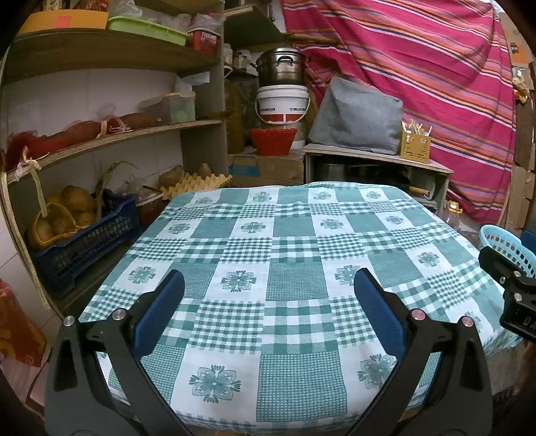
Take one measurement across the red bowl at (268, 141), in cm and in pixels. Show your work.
Physical size ≈ 18.3 cm
Edge pixels: (253, 142), (292, 142)
Apparent size = 292 - 253 = 39 px
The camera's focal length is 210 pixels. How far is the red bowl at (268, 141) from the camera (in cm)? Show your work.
Distance from the camera = focal length * physical size / apparent size = 210 * 18.3 / 39 = 98.5 cm
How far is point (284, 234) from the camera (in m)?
0.378
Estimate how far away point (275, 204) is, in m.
0.507
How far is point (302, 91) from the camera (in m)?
0.978
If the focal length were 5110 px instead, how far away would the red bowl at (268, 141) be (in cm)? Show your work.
Distance from the camera = focal length * physical size / apparent size = 5110 * 18.3 / 39 = 2397.8 cm
